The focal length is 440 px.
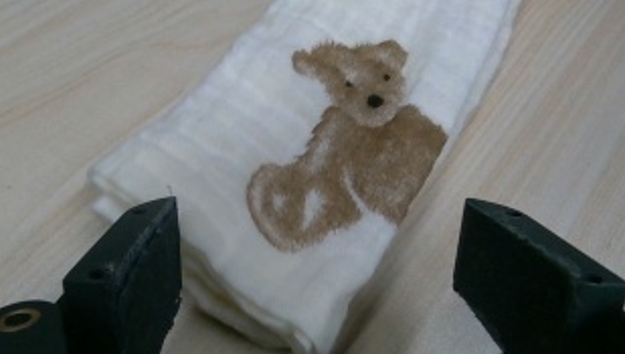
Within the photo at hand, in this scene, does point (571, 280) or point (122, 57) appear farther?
point (122, 57)

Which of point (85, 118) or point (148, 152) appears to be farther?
point (85, 118)

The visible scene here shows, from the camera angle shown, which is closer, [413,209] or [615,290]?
[615,290]

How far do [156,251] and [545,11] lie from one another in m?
0.188

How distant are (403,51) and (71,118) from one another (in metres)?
0.119

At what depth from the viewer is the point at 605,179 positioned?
0.498 ft

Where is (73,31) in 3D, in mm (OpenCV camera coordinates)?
(-88, -53, 157)

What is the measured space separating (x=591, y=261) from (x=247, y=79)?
0.111m

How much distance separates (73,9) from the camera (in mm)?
163

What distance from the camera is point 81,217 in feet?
0.400

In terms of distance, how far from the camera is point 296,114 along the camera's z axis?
0.472ft

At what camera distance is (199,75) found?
0.153 meters

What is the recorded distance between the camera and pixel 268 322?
10.9 cm

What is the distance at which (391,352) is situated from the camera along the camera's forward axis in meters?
0.115

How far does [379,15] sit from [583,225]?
104 mm

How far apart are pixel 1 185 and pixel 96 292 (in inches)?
3.52

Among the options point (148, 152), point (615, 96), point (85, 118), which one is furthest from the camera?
point (615, 96)

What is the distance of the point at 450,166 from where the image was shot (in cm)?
14.6

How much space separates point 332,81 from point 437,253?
0.220 feet

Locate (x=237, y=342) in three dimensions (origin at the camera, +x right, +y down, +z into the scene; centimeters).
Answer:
(-2.0, 4.3, 11.1)

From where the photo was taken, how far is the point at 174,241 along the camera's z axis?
0.289 feet

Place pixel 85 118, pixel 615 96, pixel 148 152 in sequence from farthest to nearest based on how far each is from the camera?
pixel 615 96 → pixel 85 118 → pixel 148 152

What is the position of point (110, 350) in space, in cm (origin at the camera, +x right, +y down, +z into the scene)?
(-3.0, 2.6, 6.2)
